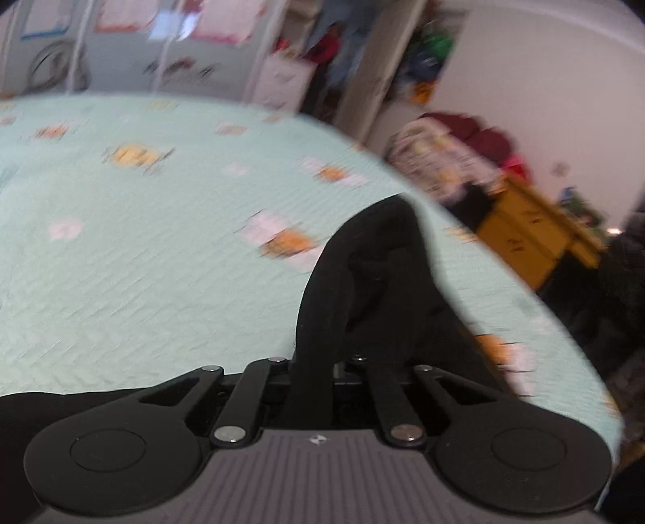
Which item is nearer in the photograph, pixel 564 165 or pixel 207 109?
pixel 207 109

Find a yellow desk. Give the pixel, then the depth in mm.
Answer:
[532,238], 1050 mm

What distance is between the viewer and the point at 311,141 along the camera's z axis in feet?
3.134

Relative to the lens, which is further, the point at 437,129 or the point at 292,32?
the point at 292,32

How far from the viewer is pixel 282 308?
11.95 inches

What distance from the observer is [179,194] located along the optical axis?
40.9 cm

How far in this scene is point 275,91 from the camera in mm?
1903

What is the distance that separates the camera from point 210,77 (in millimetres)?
1644

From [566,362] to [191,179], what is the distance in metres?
0.773

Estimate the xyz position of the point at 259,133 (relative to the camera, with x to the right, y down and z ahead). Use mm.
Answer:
(-168, -420, 823)

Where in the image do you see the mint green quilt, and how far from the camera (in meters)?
(141, 262), 0.277 meters

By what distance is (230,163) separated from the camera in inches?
22.36

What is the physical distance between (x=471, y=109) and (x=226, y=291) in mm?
2259

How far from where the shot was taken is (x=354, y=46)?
2308 millimetres

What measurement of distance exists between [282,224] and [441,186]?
110.0 centimetres

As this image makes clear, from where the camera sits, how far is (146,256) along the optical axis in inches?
11.32

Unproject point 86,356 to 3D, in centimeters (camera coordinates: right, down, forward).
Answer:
(-17.8, 6.4, 17.7)

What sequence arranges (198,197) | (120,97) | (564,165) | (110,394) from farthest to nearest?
(564,165) → (120,97) → (198,197) → (110,394)

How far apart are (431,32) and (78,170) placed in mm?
2793
